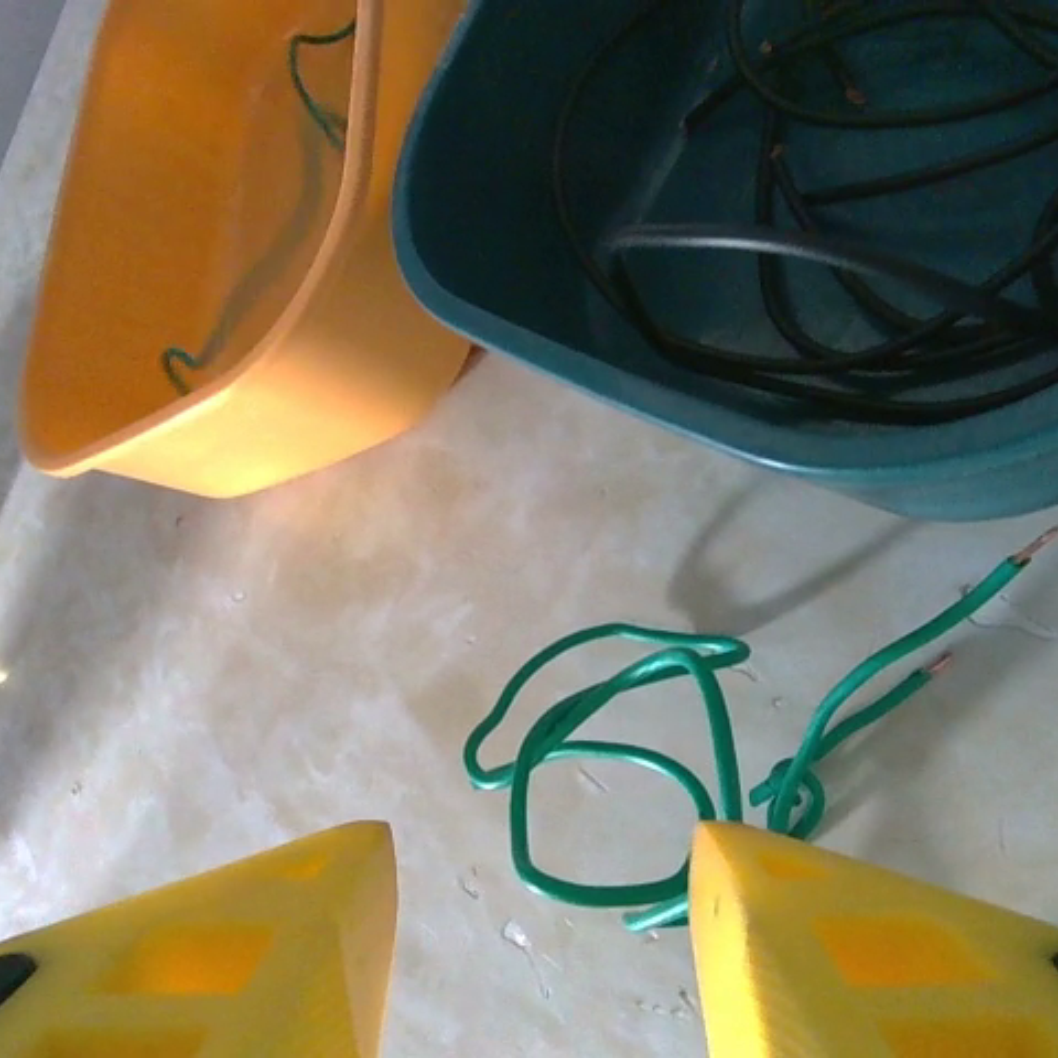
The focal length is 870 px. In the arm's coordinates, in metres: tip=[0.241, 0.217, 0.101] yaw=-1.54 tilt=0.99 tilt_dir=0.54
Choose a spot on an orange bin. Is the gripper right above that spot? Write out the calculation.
Orange bin: pixel (217, 232)
Spot straight below the gripper: (830, 866)
Gap right in the picture ≈ -0.217 m
Gap up in the picture ≈ 0.244 m
Picture right, in the arm's axes = (cos(yaw), sin(yaw)) = (cos(-1.54), sin(-1.54)) = (0.031, -1.000)
Picture up, in the arm's axes = (-sin(yaw), cos(yaw)) = (1.000, 0.031)
Move = gap right · picture right + gap up · picture up = -0.217 · (0.031, -1.000) + 0.244 · (1.000, 0.031) = (0.237, 0.225) m
New position = tip + move = (0.241, 0.217) + (0.237, 0.225) = (0.478, 0.442) m
Length of the move = √(0.237² + 0.225²) = 0.327 m
Lined up (within 0.02 m)? 0.327 ≥ 0.02, so no
